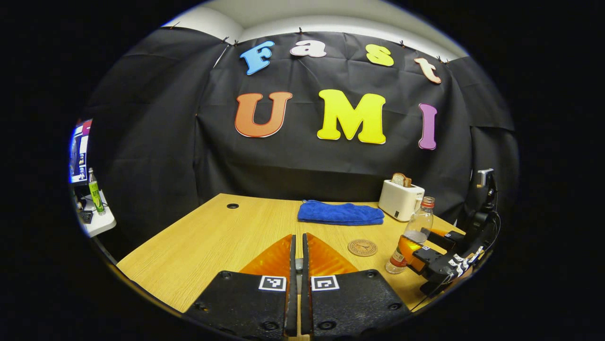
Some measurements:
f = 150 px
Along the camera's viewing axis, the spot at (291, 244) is 0.120 metres out.
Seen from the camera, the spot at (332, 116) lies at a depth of 0.648 metres.
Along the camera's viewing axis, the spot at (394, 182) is 0.591 metres out.
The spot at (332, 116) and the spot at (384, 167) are 0.367 metres apart.
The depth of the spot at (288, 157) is 0.678 metres.
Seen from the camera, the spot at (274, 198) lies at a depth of 0.719 metres.
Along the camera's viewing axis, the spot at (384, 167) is 0.645 metres out.
